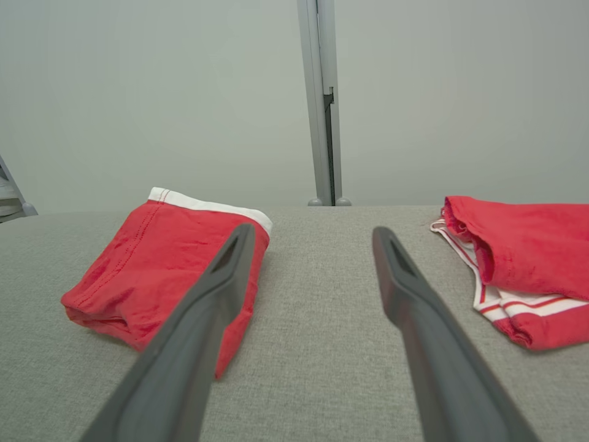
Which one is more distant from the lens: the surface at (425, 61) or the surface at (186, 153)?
the surface at (186, 153)
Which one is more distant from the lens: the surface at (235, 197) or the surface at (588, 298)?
the surface at (235, 197)
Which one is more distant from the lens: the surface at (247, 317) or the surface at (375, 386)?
the surface at (247, 317)
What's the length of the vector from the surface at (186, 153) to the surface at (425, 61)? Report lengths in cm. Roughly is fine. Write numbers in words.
fifty-nine centimetres
